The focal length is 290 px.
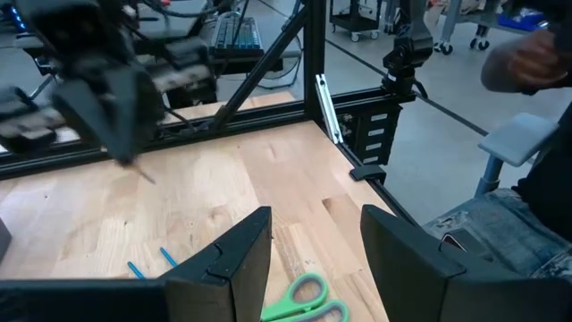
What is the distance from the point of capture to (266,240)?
0.09 m

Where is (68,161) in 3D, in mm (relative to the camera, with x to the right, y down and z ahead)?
(-418, -5, 545)

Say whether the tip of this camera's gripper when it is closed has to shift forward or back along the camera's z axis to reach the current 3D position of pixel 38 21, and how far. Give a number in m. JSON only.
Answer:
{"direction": "forward", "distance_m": 0.090}

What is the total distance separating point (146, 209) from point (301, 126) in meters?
0.35

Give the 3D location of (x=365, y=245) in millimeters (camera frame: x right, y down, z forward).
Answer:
(27, 29, 101)

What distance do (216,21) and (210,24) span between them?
0.162 feet

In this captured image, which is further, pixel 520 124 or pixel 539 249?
pixel 520 124

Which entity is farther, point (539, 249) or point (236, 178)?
point (539, 249)

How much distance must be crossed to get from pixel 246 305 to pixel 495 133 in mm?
976

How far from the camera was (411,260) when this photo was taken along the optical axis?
0.229 ft

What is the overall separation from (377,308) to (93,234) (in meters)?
0.40

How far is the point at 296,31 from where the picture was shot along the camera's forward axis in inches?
21.41

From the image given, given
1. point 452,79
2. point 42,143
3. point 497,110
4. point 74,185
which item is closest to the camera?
point 42,143

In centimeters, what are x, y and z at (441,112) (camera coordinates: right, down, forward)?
(127.7, -42.8, 239.3)

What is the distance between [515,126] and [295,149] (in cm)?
69.7

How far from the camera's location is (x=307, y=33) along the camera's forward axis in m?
0.55

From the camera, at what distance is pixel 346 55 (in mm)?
3588

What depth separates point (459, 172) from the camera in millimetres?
1769

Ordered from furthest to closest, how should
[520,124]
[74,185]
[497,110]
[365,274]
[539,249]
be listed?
1. [497,110]
2. [520,124]
3. [539,249]
4. [74,185]
5. [365,274]

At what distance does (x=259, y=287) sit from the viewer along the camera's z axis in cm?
8.3

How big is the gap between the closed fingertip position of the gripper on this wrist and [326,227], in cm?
31.5

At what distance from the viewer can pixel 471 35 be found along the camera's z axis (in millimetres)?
4090

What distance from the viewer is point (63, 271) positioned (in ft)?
1.20

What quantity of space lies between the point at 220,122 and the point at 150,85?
0.36 meters

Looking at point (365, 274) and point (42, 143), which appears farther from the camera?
point (365, 274)

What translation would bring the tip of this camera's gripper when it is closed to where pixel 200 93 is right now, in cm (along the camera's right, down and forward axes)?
(-9.9, -9.0, 18.2)

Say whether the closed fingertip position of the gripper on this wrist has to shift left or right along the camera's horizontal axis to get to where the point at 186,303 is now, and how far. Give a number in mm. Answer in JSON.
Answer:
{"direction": "left", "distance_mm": 24}
